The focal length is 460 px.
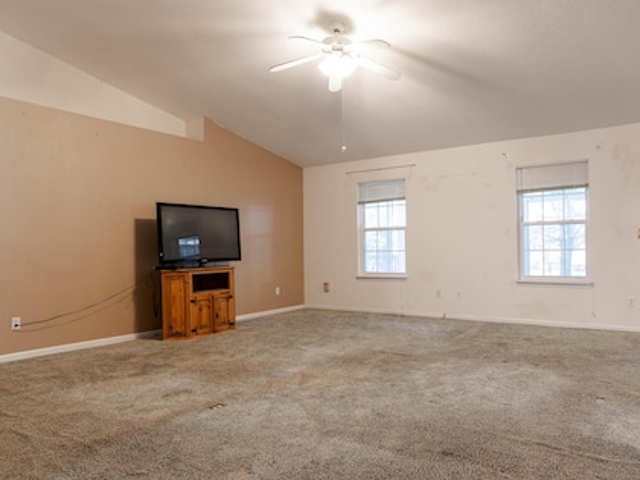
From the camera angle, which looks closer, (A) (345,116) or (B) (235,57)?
(B) (235,57)

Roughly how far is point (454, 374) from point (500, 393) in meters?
0.56

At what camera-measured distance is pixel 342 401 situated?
9.82ft

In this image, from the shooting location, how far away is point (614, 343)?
4.30 metres

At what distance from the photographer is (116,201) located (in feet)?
18.2

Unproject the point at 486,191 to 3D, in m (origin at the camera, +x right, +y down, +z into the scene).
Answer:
(2.27, -0.66, 5.96)

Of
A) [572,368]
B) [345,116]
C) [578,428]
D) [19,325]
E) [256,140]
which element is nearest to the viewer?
[578,428]

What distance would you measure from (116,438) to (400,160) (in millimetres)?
5333

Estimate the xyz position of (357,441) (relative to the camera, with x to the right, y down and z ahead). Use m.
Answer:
(0.20, 1.04, 2.35)

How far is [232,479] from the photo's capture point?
204 cm

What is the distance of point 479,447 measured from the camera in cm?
218

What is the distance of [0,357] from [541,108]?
5.99 m

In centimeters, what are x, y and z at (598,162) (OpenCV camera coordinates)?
(335, -94, 514)

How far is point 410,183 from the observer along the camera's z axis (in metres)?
6.73

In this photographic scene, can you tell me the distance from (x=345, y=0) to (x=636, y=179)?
12.6ft

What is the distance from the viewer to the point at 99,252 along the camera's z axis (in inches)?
212

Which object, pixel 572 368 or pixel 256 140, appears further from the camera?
pixel 256 140

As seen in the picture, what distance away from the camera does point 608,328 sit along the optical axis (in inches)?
197

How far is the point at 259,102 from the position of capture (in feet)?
19.0

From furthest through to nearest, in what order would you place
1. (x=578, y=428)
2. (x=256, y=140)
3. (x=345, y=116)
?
(x=256, y=140) > (x=345, y=116) > (x=578, y=428)

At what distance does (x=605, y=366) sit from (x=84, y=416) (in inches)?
150

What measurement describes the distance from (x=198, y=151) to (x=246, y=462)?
4910 millimetres

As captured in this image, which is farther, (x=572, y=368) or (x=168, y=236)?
(x=168, y=236)
